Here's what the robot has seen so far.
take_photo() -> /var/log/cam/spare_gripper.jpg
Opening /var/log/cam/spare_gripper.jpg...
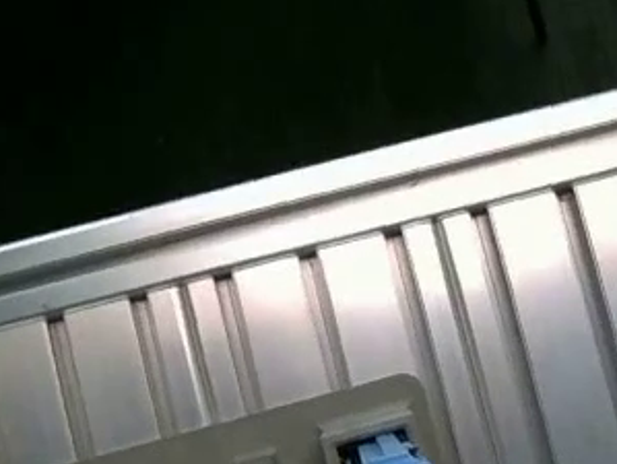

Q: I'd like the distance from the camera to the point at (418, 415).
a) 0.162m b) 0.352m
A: b)
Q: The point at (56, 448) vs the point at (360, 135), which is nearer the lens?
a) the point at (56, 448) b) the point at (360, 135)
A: a)
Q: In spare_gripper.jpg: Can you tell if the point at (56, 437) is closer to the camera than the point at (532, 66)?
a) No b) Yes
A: b)
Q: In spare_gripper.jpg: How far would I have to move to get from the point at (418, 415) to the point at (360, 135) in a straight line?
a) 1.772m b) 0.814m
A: b)
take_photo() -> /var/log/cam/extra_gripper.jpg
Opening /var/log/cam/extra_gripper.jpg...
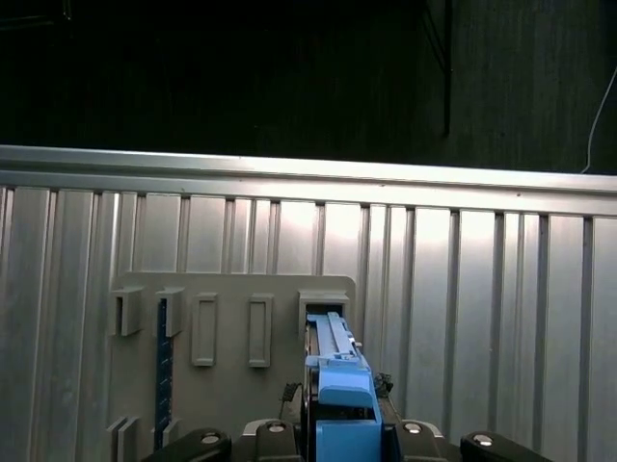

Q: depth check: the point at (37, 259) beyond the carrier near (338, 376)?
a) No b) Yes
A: b)
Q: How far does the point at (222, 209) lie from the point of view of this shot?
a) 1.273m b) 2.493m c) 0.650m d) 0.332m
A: d)
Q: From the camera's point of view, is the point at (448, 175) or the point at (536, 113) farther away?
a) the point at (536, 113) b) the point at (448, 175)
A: a)
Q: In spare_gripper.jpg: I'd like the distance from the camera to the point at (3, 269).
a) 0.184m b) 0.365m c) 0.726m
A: b)
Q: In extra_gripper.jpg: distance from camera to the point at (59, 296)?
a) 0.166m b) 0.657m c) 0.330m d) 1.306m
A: c)
